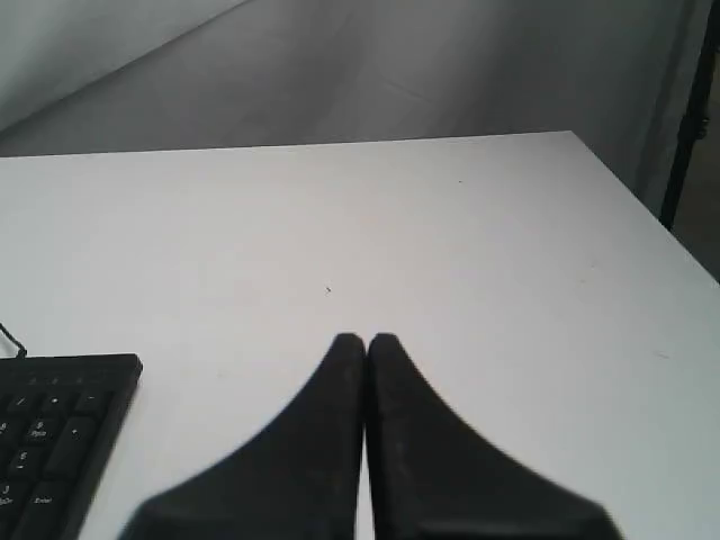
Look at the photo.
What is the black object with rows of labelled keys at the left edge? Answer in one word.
Keyboard
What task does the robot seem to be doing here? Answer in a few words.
Unclear; no object is being held
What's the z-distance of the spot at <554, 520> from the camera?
52 millimetres
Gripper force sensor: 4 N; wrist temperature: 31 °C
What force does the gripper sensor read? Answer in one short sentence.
The gripper force sensor reads 4 N.
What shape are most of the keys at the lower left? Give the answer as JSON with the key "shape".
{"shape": "rectangular"}
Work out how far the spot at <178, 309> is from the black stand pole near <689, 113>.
717 millimetres
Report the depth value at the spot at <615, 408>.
327 millimetres
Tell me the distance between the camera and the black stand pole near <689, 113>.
761 millimetres
